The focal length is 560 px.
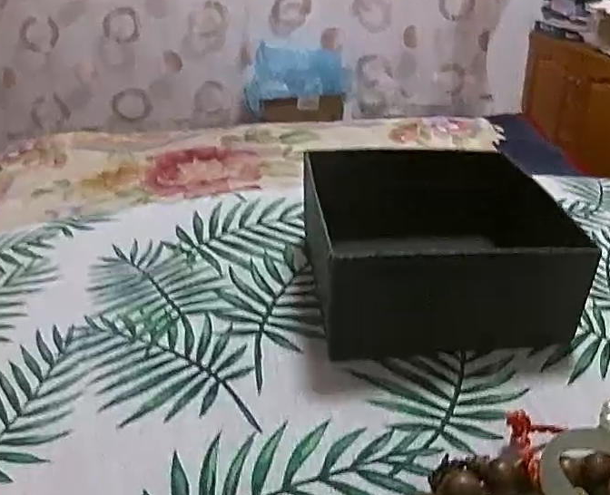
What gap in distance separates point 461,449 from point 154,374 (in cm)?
14.1

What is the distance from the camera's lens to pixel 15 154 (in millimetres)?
1281

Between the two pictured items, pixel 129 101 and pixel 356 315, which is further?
pixel 129 101

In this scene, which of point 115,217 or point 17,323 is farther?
point 115,217

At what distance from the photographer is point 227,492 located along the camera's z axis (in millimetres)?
190

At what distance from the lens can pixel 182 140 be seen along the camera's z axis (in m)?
1.389

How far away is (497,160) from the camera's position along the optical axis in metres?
0.339

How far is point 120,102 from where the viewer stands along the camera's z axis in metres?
2.040

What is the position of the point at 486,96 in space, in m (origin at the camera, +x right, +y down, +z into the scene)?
(0.737, -0.660, 2.214)

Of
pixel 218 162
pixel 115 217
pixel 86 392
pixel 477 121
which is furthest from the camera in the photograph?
pixel 477 121

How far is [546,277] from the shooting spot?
9.29 inches

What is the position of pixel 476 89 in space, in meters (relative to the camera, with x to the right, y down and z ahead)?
(0.687, -0.681, 2.193)

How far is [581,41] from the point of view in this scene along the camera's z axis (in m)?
1.886

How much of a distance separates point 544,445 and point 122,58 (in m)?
2.096

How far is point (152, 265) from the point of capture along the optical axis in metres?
0.333

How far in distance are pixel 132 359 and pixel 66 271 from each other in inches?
4.23

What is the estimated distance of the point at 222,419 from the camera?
223mm

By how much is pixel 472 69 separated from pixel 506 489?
2232 mm

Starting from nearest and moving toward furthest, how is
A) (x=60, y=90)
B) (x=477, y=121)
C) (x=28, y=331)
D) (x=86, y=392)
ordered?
(x=86, y=392)
(x=28, y=331)
(x=477, y=121)
(x=60, y=90)

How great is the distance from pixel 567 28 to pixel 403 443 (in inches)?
88.27

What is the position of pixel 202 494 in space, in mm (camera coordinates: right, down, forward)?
(-39, 89, 189)

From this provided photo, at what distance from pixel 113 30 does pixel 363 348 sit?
2018 millimetres

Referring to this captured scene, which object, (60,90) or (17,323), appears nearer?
(17,323)
